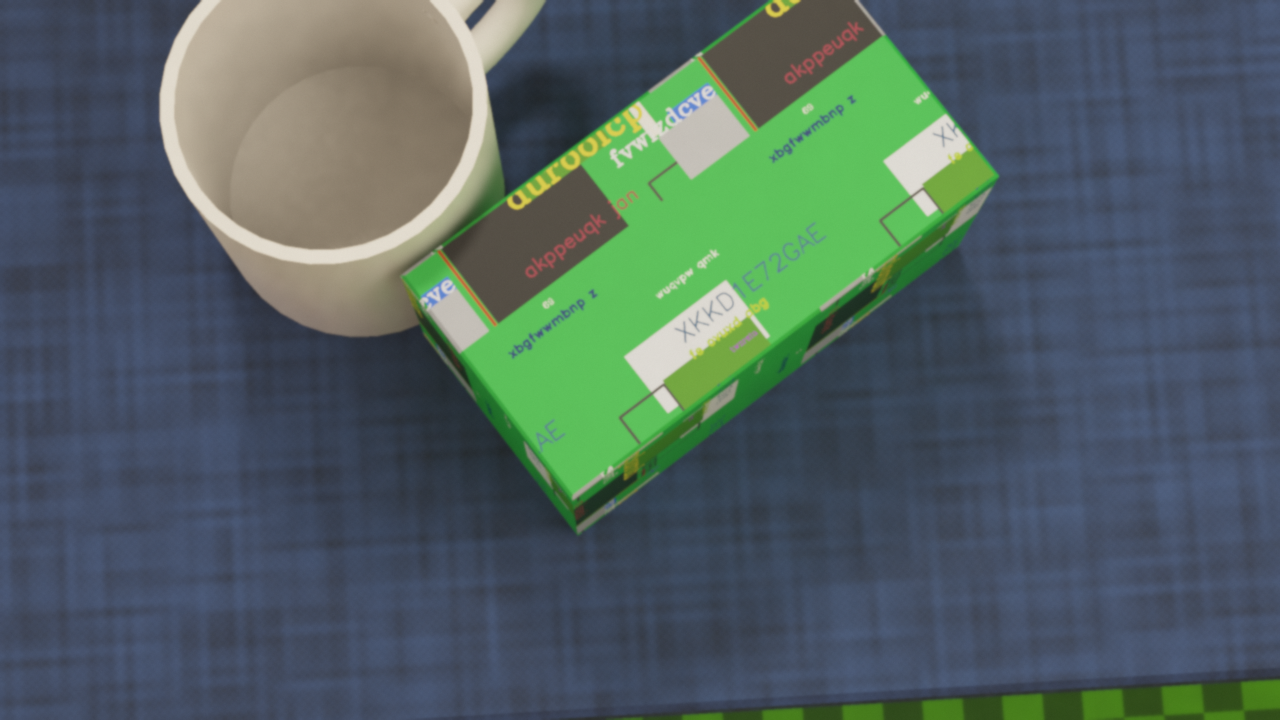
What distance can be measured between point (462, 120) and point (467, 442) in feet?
0.266

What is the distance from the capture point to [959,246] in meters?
0.719

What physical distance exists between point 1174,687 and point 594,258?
1.048 meters

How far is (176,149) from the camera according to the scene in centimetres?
62.5

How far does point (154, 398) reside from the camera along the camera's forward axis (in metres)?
0.711

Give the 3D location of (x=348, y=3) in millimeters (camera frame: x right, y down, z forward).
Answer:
(-68, -83, 666)

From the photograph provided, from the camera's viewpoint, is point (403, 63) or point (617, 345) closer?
point (617, 345)

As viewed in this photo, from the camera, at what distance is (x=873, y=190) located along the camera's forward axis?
0.638 m

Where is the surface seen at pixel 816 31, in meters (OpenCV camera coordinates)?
(0.040, -0.074, 0.644)

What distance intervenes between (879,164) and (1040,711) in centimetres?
101.7

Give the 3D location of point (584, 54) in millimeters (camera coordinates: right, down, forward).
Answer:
(-14, -78, 726)

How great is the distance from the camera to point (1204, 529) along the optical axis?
0.707m

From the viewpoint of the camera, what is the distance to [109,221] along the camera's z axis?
2.357 ft

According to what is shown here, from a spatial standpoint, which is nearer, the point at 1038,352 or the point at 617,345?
the point at 617,345

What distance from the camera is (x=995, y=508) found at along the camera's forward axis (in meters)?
0.708

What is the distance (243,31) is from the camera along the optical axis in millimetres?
659

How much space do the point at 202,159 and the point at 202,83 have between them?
21mm

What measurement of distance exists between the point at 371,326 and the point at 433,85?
6.5 cm

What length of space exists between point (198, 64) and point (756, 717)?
1.017m

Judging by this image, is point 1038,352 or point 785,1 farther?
point 1038,352

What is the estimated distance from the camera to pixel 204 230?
718 millimetres
